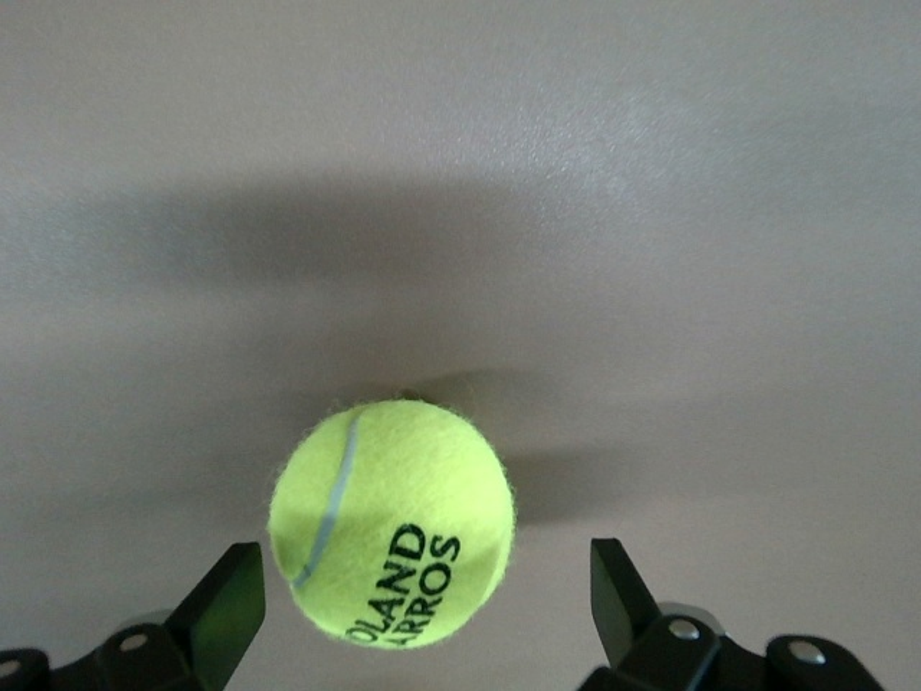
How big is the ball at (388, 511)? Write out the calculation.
Real span ≈ 6.5 cm
Opposite edges: (352, 409), (434, 642)
Span in pixels = sqrt((434 - 352)^2 + (642 - 409)^2) = 247 px
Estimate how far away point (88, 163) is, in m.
0.16
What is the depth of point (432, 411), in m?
0.16
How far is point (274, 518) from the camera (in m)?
0.15
